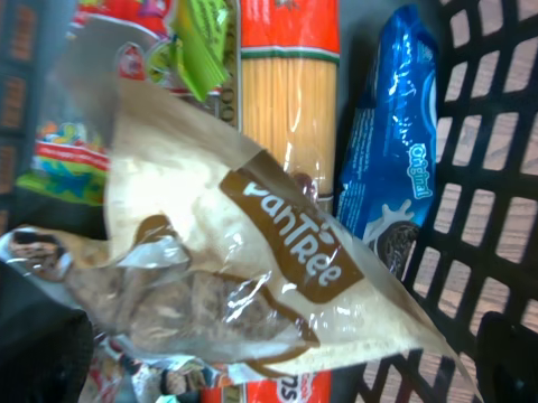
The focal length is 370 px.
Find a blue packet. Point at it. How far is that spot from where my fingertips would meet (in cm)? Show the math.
Where the fingertips would meet: pixel (274, 331), depth ≈ 9.5 cm
Blue packet: pixel (387, 172), depth ≈ 20.2 cm
Forward = object depth - fingertip depth = 20.2 - 9.5 = 10.7 cm
Right of the fingertips ≈ 6.1 cm
Down from the fingertips ≈ -5.0 cm
Distance = √(forward² + right² + down²) = √(10.7² + 6.1² + (-5.0)²) = 13.3 cm
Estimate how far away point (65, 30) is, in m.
0.20
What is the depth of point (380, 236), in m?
0.20
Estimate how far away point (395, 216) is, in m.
0.20
